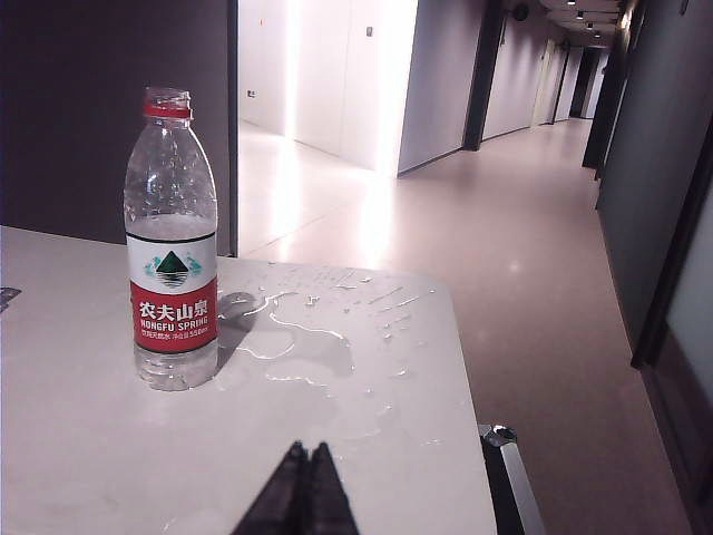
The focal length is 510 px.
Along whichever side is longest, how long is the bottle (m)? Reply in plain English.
0.231 meters.
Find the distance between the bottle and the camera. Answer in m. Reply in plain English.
0.356 meters, roughly.
